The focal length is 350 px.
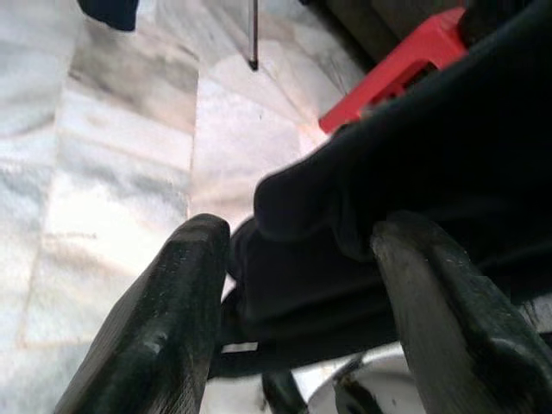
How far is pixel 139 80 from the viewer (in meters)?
0.920

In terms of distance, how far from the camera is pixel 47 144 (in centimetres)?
74.3

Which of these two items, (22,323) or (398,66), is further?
(398,66)

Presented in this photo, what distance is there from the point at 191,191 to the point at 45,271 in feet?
1.131

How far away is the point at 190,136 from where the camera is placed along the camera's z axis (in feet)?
3.018

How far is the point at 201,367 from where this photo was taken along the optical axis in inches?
2.57

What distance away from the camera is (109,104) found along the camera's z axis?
2.794ft

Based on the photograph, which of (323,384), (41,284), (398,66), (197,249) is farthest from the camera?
(398,66)

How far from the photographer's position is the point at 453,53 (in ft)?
2.897

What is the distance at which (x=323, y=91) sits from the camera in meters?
1.276

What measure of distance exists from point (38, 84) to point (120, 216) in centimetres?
37.4

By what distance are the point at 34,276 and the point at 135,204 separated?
0.763 ft

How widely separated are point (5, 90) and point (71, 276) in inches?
17.58

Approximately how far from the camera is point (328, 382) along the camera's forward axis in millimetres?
501

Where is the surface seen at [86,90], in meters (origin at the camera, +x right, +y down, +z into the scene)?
(-0.472, -0.279, 0.843)

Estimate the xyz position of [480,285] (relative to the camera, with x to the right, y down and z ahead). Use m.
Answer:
(0.036, 0.015, 0.062)

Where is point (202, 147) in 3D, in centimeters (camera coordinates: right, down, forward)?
(-20.6, -15.0, 92.4)

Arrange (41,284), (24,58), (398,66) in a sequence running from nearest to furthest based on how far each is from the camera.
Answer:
(41,284), (24,58), (398,66)

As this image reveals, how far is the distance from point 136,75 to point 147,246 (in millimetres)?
475

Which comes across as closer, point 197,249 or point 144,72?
point 197,249

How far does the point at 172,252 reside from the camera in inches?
2.74

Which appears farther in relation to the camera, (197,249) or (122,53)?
(122,53)

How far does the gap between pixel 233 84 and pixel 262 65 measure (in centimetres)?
16.6
